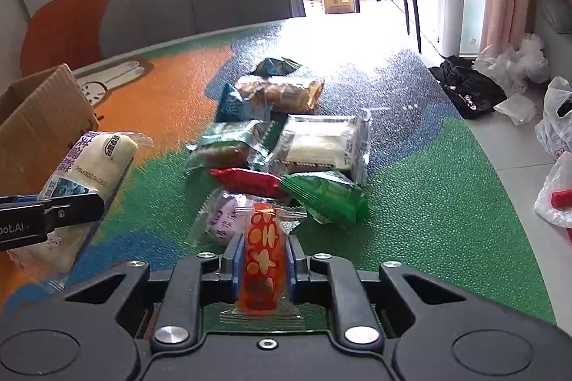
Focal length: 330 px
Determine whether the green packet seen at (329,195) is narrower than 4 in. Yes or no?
yes

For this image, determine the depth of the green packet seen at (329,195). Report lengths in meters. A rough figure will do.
about 0.20 m

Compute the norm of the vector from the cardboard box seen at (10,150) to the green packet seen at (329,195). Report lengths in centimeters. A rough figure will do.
about 29 cm

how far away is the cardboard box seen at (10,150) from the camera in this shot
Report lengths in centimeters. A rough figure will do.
about 24 cm

